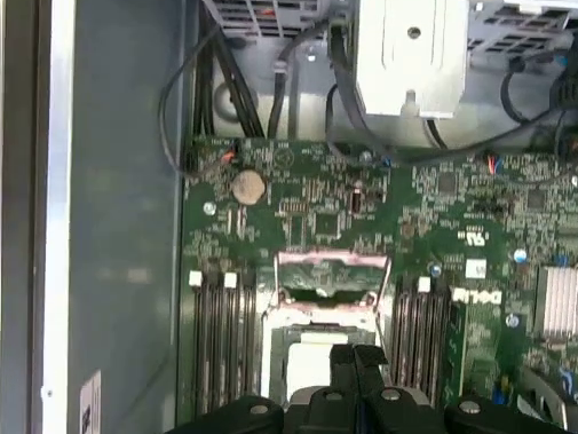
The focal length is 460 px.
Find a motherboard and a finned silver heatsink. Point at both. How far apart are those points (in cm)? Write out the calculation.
Motherboard: at (496, 273), depth ≈ 29.2 cm
Finned silver heatsink: at (575, 301), depth ≈ 28.4 cm
Gap in the image plane ≈ 5.0 cm
Depth gap = 29.2 − 28.4 = 0.8 cm
Distance = √(gap in the image plane² + depth gap²) = √(5.0² + 0.8²) = 5.1 cm
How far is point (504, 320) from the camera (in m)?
0.294
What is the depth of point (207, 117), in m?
0.292
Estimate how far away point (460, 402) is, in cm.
11.3
